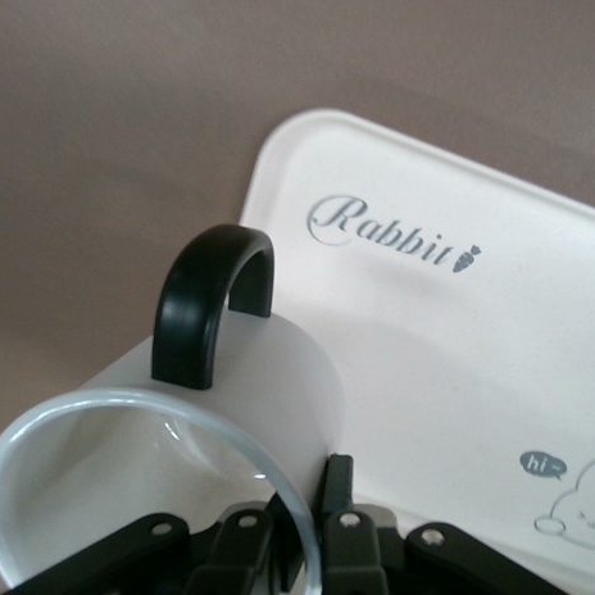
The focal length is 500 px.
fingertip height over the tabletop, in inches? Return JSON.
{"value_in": 4.6}
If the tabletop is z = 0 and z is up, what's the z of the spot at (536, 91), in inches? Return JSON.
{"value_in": 0.0}
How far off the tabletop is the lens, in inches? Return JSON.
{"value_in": 9.9}
